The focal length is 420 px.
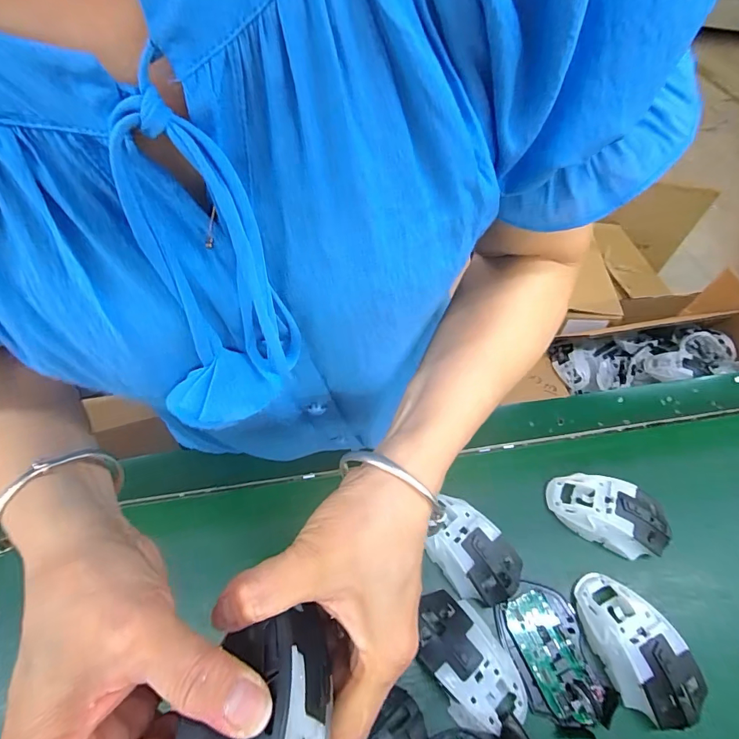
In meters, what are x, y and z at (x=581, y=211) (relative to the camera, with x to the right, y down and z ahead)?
(0.111, -0.083, 0.220)

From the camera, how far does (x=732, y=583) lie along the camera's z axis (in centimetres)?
42.4

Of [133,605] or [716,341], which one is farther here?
[716,341]

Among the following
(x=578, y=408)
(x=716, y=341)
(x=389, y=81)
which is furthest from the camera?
(x=716, y=341)

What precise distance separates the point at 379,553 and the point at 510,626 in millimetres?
288

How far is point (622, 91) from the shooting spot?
0.152 m

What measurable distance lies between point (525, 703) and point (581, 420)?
29.2 cm

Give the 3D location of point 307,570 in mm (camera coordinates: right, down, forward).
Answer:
(-26, 83, 176)

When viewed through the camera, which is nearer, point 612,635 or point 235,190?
point 235,190

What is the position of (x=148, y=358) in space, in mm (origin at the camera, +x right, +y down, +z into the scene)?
(-101, -5, 190)

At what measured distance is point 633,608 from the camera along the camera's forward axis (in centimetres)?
38.2

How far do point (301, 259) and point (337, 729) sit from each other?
0.200 metres

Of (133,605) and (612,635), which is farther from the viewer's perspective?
(612,635)

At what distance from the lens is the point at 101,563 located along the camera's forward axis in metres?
0.161

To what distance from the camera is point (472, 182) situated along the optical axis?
16.6 centimetres

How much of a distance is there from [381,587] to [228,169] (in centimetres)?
17.7

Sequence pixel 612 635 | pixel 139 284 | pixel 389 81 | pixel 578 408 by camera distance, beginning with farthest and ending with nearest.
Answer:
pixel 578 408 > pixel 612 635 > pixel 139 284 > pixel 389 81

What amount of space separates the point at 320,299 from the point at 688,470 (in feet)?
1.717

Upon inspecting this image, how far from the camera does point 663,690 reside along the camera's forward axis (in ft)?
1.149

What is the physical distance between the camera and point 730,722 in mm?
347

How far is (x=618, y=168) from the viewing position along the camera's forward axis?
0.209 metres

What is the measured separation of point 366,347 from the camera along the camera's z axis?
8.72 inches

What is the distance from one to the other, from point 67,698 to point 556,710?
379 mm
